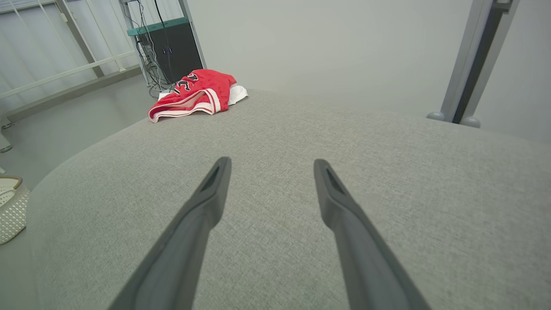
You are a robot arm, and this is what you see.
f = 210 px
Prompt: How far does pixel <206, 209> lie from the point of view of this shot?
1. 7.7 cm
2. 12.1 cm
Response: 1

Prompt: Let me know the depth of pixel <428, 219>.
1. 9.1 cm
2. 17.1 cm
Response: 2

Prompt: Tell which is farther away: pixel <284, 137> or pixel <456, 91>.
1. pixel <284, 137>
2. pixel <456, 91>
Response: 2

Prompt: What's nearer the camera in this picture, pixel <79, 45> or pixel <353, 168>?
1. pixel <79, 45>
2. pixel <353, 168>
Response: 2

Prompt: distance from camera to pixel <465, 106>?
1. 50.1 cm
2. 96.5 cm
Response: 1

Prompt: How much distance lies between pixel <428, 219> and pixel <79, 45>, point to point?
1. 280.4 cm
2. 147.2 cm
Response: 1

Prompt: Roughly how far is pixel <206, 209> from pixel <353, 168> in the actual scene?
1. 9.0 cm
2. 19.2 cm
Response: 2

